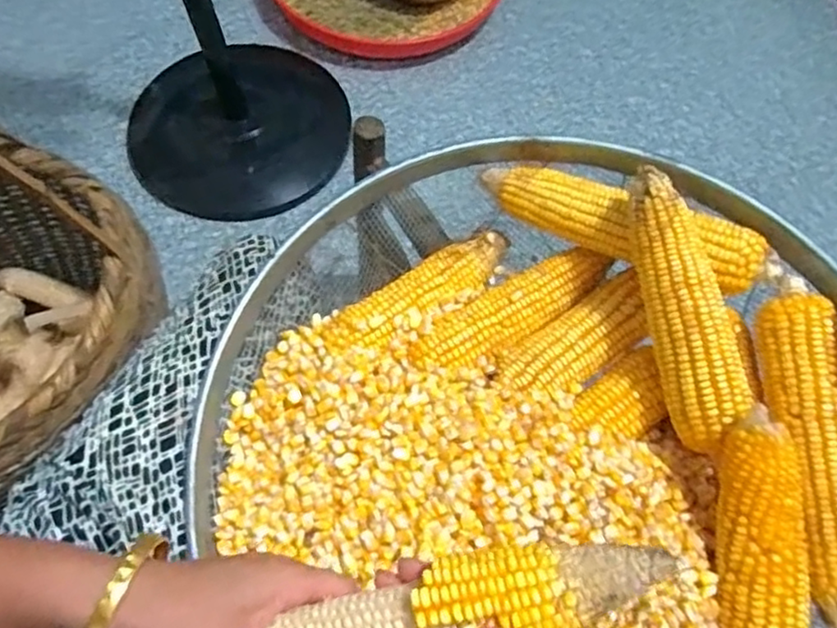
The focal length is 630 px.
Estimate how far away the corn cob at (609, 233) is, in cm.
51.6
